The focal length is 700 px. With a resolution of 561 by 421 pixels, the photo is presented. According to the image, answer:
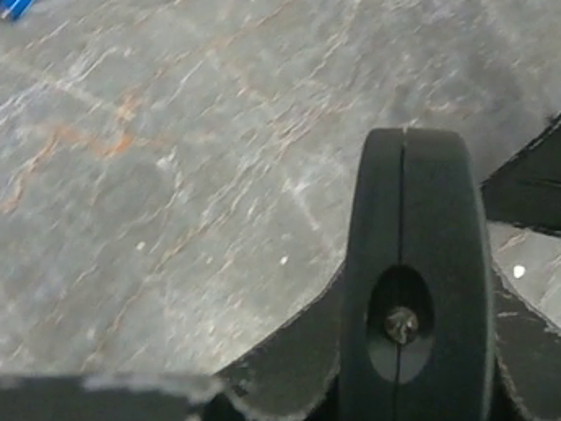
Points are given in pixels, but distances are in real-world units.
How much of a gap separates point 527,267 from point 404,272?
339 millimetres

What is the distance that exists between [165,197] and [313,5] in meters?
0.13

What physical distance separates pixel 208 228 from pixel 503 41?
22.1cm

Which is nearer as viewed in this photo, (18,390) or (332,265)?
(18,390)

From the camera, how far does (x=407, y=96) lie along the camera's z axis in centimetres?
38.0

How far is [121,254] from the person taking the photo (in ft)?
1.02

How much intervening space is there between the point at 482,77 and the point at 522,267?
115mm

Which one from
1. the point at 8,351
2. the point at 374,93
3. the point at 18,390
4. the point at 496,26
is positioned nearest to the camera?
the point at 18,390

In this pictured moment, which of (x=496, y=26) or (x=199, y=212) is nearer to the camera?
(x=199, y=212)

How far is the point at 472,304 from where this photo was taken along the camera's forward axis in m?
0.07

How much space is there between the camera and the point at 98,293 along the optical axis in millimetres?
305

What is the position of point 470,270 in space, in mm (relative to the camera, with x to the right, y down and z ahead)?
(18, 6, 67)

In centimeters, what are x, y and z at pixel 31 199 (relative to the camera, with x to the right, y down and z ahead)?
(-9.6, -0.5, 30.5)

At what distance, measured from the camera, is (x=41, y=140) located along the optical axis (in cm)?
31.2

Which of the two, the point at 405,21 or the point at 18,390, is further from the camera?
the point at 405,21

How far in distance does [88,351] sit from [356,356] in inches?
9.74

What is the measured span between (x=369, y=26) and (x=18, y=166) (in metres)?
0.19

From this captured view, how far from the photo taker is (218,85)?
0.34m

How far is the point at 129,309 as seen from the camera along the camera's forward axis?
0.31 m

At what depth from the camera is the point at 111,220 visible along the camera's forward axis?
1.027ft

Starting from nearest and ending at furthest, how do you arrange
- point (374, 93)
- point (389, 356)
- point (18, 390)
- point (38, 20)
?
1. point (18, 390)
2. point (389, 356)
3. point (38, 20)
4. point (374, 93)

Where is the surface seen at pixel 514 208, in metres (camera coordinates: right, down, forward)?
(0.113, 0.000, 0.328)

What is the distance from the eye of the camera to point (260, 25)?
0.36 metres
